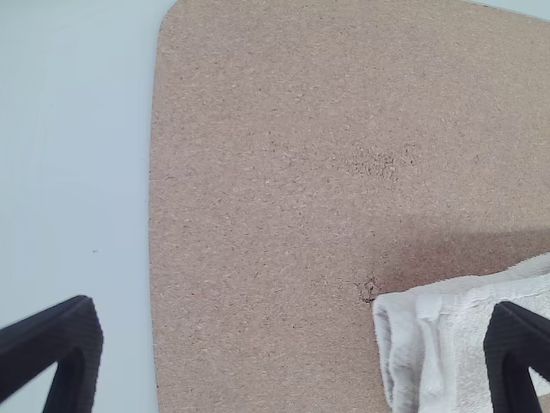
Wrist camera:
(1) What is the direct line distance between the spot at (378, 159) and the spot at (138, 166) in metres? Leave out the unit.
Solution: 0.134
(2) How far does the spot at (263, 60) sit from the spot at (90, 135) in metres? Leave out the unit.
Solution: 0.110
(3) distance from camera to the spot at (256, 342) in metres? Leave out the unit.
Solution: 0.248
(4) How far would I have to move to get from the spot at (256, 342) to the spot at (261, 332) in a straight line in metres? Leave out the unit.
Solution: 0.006
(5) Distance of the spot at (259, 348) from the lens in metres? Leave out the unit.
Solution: 0.248
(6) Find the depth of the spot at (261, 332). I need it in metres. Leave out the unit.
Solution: 0.248
